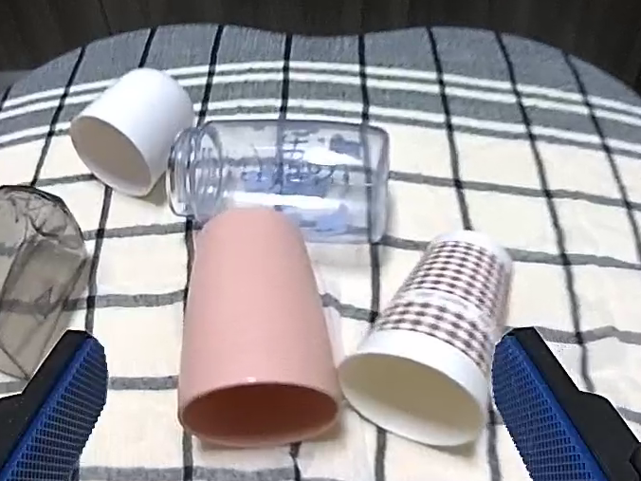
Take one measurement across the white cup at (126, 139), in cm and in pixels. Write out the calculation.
Actual span ≈ 8.3 cm
Edge pixels: (93, 173), (180, 86)
Apparent span = √((180 - 93)² + (173 - 86)²) = 123 px
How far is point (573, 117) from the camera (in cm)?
41.4
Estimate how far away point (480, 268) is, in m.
0.270
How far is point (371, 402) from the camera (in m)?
0.266
